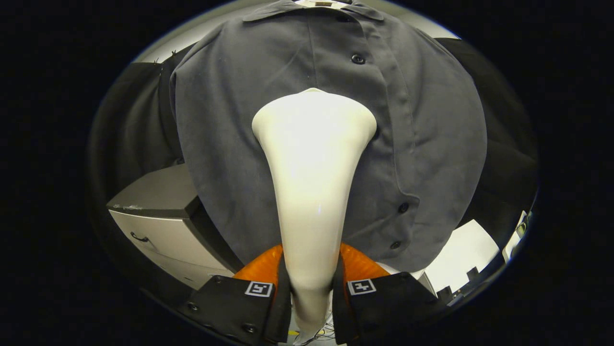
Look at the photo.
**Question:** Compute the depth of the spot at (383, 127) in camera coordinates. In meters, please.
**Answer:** Approximately 0.133m.

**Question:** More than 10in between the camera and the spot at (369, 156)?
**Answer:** no

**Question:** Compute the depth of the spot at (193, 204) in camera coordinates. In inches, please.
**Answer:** That's 5.8in.

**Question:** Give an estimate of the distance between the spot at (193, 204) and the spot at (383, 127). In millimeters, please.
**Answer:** Close to 239mm.

